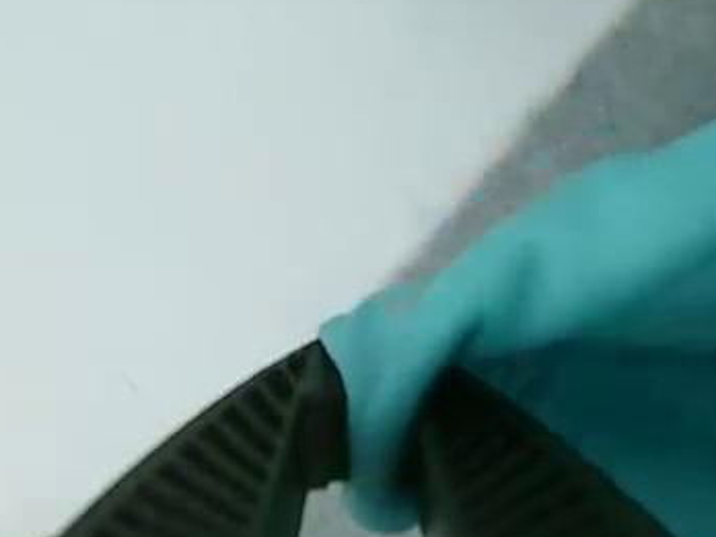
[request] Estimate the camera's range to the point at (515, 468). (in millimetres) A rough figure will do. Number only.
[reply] 103
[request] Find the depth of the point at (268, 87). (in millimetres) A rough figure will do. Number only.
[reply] 288
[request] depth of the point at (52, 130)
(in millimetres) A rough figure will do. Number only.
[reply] 272
